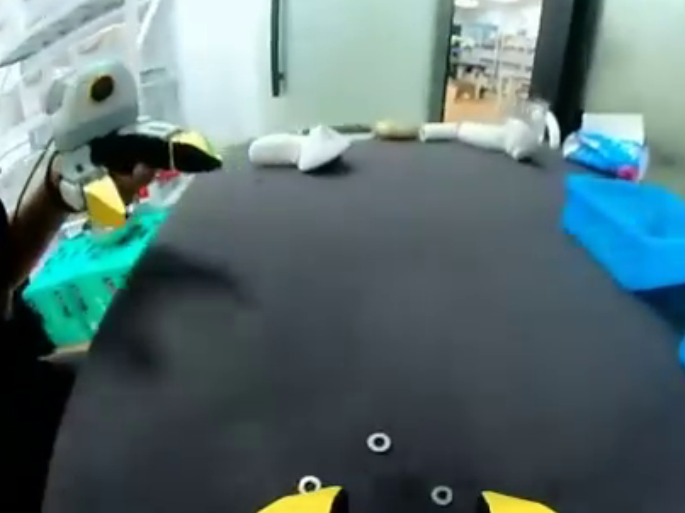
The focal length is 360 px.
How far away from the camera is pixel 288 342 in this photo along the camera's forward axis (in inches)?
7.87

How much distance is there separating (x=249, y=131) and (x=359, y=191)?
151.6 cm

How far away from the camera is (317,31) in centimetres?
139.8

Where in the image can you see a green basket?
(92, 270)

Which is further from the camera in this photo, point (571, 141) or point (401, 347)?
point (571, 141)

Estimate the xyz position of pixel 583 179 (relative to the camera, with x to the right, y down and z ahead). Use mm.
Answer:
(217, -83, 276)

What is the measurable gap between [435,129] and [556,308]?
405 millimetres

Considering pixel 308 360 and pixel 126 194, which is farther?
pixel 126 194

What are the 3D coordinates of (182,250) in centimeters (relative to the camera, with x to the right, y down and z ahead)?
(-14.5, -1.1, 30.4)

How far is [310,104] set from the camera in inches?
63.00

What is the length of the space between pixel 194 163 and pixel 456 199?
24.5 centimetres

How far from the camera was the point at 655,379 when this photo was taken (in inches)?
5.73

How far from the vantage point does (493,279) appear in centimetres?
23.5

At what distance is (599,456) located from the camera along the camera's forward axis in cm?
11.7

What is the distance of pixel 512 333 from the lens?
191 millimetres

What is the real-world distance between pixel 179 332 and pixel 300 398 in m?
0.102

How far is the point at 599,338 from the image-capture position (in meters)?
0.179

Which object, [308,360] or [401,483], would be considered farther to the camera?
[308,360]
